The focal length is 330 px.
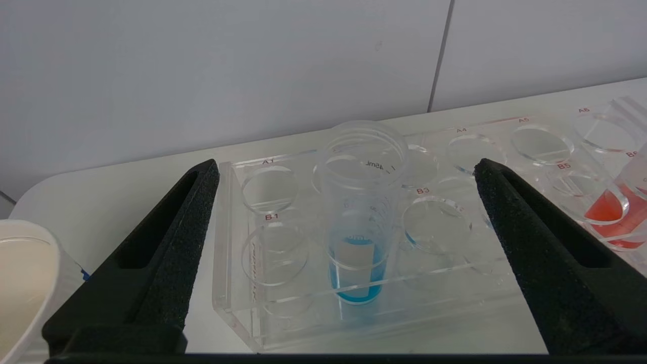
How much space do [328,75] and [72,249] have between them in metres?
0.237

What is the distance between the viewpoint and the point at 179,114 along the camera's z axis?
27.1 centimetres

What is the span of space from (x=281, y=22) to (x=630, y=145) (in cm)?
22.1

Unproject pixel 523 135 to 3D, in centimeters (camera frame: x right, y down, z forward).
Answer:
(11.4, -2.5, 18.2)

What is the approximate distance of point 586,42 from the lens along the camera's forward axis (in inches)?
11.40

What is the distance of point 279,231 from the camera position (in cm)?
17.2

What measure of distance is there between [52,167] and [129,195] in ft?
0.273

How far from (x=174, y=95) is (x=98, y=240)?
0.125 meters

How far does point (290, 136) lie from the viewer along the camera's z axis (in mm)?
304

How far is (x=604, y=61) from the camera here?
0.310 metres

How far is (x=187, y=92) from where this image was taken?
257 mm

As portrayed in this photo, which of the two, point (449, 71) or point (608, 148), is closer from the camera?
point (608, 148)

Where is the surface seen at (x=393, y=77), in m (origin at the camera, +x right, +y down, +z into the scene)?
(0.063, -0.088, 0.280)

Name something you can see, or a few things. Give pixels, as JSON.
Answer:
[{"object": "rack", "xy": [237, 309]}, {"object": "blue tube", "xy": [357, 242]}]

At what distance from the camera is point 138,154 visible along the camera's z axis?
11.63 inches

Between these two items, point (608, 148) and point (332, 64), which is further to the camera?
point (332, 64)

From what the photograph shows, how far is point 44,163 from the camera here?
0.283 meters
